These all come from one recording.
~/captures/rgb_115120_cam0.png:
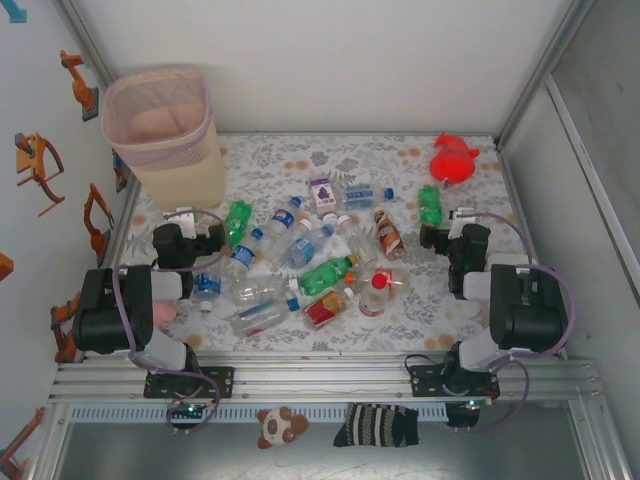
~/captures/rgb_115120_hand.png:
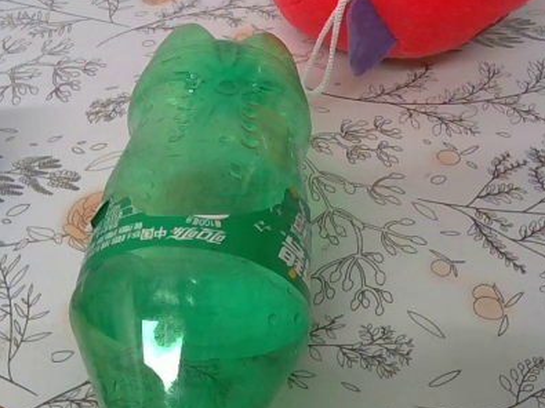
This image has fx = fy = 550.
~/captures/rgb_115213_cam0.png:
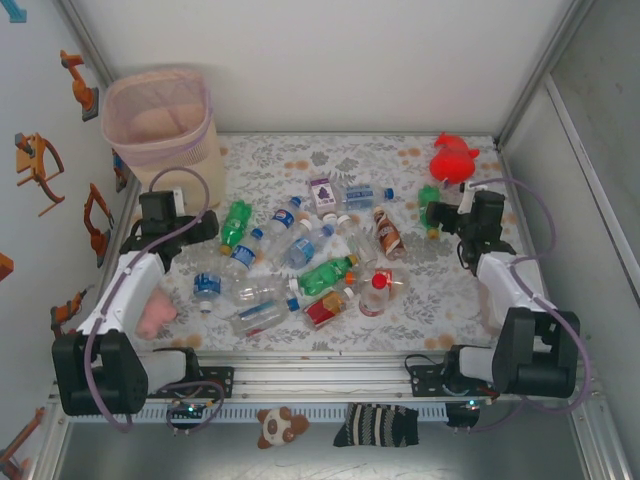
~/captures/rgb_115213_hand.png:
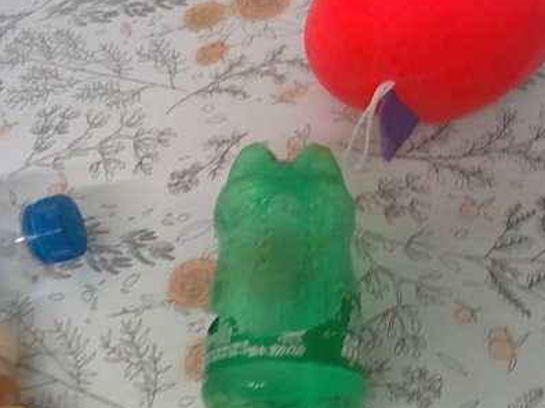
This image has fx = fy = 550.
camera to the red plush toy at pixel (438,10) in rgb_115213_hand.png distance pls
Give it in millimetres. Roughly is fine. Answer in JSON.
{"result_mm": 221}
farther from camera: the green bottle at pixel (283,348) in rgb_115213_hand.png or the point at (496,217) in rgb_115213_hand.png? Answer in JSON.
{"result": "point at (496,217) in rgb_115213_hand.png"}
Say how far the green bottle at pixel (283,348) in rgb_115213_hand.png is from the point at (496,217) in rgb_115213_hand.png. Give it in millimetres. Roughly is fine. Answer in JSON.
{"result_mm": 137}
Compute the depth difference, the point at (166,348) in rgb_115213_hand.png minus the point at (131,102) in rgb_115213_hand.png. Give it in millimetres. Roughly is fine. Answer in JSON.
{"result_mm": -94}
